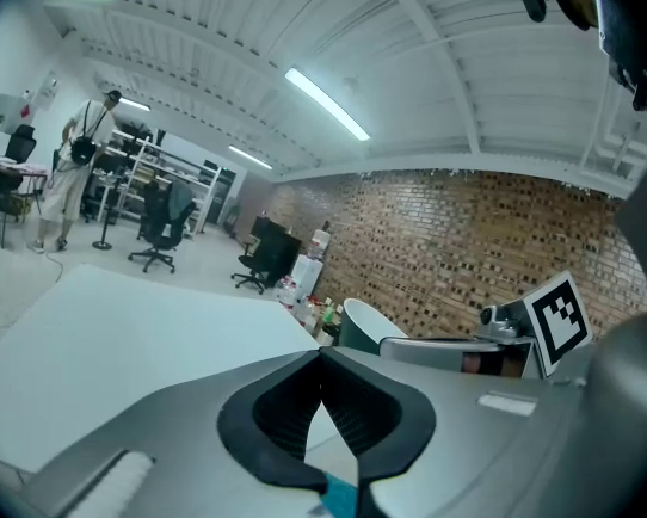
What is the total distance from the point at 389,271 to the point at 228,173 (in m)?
5.196

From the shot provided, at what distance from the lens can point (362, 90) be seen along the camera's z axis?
59.02 inches

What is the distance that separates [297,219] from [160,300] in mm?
3307

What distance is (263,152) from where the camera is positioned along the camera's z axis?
4.049 meters

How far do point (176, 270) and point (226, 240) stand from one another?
337.6 centimetres

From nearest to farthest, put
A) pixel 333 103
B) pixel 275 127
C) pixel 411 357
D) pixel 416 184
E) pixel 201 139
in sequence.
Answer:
pixel 411 357
pixel 333 103
pixel 416 184
pixel 275 127
pixel 201 139

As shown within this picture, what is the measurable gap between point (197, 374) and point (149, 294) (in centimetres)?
32.1

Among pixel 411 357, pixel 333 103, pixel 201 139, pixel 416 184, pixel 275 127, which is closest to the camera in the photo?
pixel 411 357

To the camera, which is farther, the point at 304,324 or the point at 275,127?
the point at 275,127

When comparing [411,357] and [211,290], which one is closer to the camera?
[411,357]

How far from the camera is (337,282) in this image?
243.4cm

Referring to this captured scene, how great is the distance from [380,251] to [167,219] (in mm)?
2515

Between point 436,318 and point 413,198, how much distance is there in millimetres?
1297

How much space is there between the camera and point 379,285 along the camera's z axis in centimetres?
197.6

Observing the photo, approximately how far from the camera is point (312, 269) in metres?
2.512

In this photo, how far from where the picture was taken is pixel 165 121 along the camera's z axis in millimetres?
2697

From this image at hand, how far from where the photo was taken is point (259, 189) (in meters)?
5.585

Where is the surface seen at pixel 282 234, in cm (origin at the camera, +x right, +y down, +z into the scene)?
(-69.1, -41.1, 294.8)

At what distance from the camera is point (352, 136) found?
2389 mm

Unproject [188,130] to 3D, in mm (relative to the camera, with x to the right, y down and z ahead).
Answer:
(-3267, -3120, 3106)

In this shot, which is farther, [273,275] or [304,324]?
[273,275]

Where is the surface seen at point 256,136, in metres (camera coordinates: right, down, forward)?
(-1.450, -2.673, 3.285)

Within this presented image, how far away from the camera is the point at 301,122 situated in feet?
7.985
